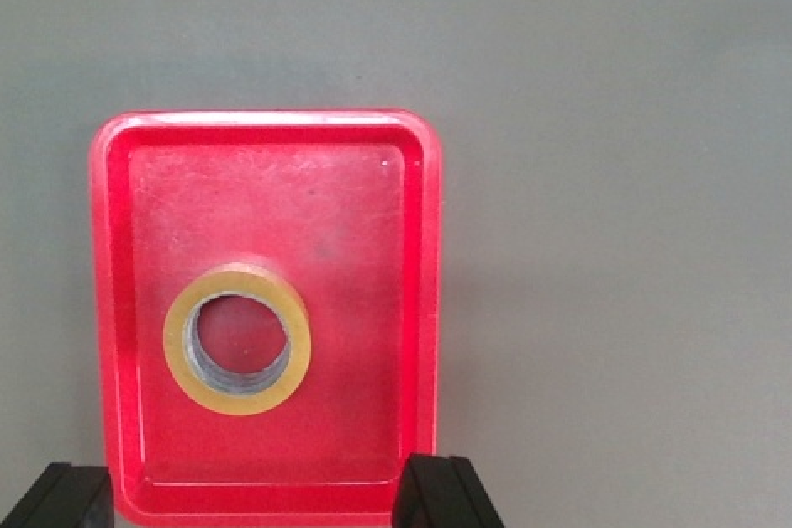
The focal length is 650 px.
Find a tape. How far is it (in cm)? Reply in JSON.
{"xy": [226, 390], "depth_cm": 50.1}
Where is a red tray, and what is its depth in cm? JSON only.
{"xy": [316, 204], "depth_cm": 52.1}
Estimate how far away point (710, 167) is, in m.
0.52
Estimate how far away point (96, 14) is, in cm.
50.2
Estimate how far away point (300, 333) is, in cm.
49.1
